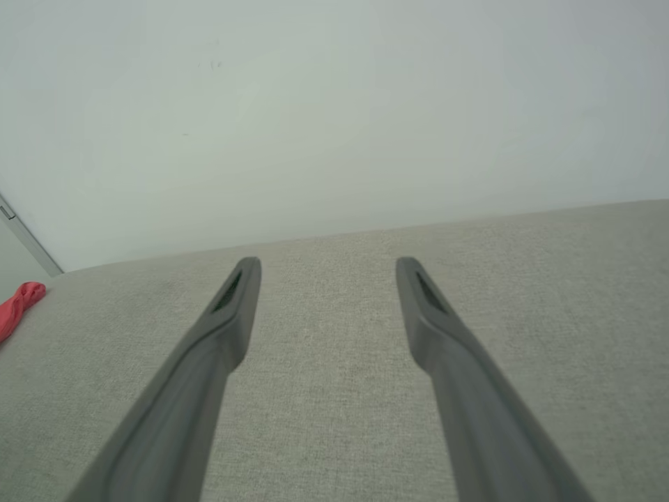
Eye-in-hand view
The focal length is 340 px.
[request] Tell me the distance between the point at (51, 212) and the point at (44, 415). I need it in inches. Roughly is fine.
[reply] ~25 inches.
[request] How far away does the point at (454, 182) sit from the point where this was shot, in inches? Roughly is fine.
[reply] ~22 inches.
[request] The point at (621, 105) or the point at (44, 415), farther from camera?
[reply] The point at (621, 105).
[request] Let me know how far beyond the point at (654, 259) the point at (51, 212) sits along the viewing direction. I need it in inches. Roughly is fine.
[reply] ~18 inches.
[request] how far the point at (621, 105) from the point at (454, 182)
I need it in inches. Roughly is fine.
[reply] ~10 inches.
[request] Which of the two, the point at (495, 219) or the point at (431, 154), is further from the camera?
[reply] The point at (431, 154).
